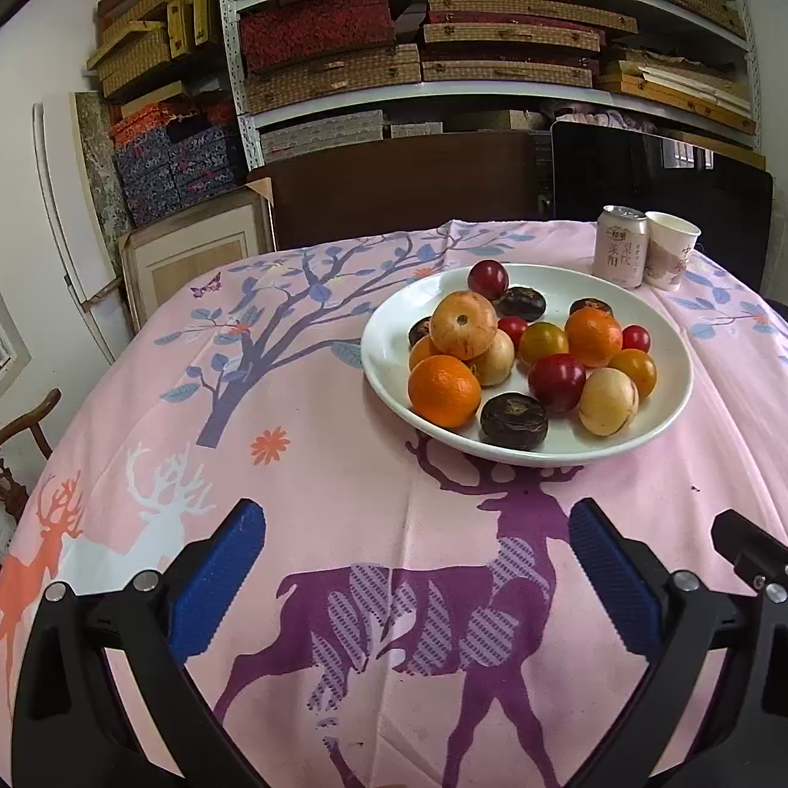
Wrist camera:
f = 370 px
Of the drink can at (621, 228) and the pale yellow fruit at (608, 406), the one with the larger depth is the drink can.
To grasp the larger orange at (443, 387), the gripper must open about 0.044 m.
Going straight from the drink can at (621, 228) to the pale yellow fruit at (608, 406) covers 0.264 m.
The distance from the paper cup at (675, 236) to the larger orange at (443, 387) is 0.346 m.
